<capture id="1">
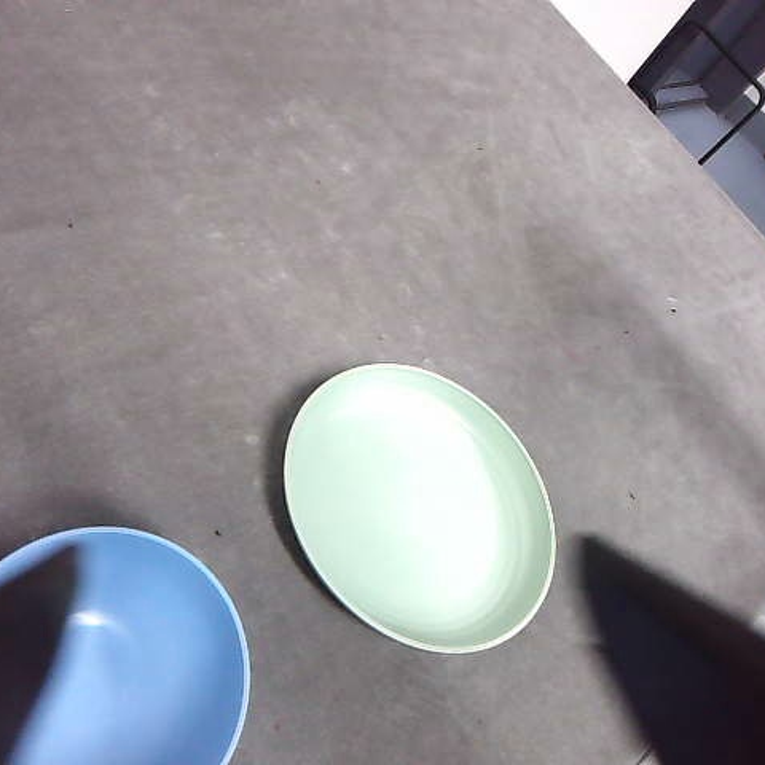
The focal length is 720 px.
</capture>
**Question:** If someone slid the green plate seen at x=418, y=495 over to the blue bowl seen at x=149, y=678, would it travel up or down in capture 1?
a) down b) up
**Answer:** a) down

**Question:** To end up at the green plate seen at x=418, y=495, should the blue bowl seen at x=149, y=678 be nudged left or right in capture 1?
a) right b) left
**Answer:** a) right

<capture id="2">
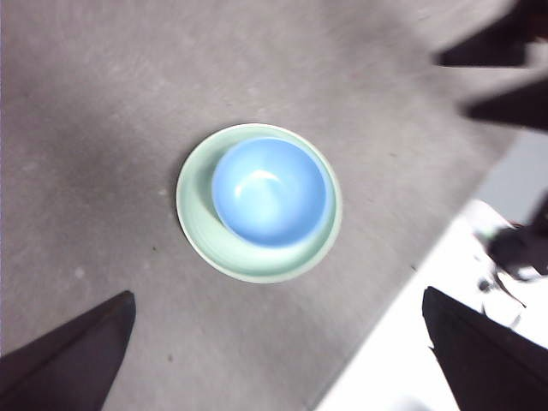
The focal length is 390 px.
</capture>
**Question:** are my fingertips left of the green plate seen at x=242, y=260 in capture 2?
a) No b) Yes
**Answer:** a) No

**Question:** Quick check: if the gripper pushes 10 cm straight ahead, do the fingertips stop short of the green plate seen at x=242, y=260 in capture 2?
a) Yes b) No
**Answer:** a) Yes

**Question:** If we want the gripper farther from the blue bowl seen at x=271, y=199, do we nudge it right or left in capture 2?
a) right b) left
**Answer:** a) right

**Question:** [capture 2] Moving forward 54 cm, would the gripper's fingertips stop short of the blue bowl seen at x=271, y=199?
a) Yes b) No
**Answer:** b) No

